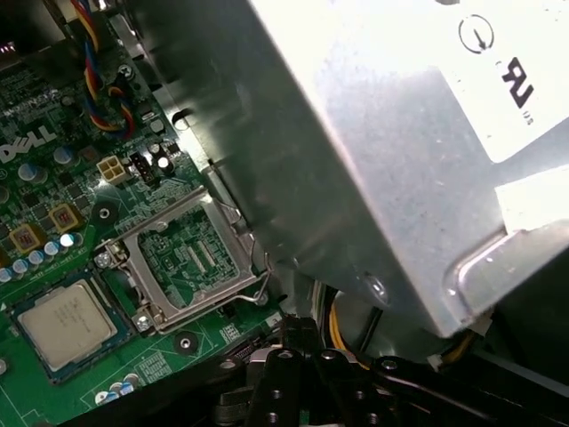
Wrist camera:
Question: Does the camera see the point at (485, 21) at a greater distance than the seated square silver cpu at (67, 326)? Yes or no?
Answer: No.

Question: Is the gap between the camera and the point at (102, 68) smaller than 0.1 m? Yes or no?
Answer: No.

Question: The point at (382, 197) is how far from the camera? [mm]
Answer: About 45 mm.

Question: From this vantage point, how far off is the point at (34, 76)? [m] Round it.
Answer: About 0.17 m.

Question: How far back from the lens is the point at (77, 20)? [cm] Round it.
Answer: About 14 cm.

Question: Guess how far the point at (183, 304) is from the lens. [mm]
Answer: About 174 mm.

